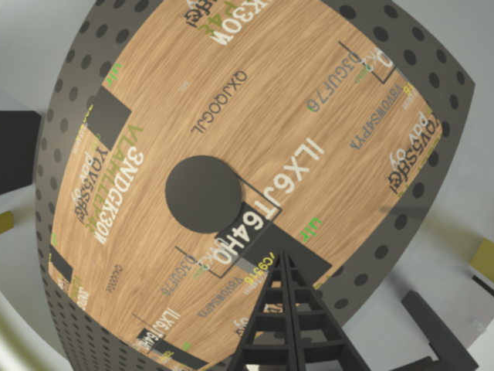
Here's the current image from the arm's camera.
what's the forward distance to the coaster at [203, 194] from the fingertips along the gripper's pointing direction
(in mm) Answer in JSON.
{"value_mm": 105}
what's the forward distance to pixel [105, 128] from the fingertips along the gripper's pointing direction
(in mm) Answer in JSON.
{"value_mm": 109}
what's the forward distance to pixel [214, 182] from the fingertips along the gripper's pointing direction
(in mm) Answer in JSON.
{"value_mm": 106}
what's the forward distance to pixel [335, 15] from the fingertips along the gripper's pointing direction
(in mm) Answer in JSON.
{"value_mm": 121}
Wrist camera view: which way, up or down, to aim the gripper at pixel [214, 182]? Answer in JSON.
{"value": "up"}
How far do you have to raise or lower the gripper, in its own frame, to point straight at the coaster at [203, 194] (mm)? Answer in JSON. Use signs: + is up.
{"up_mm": 6}
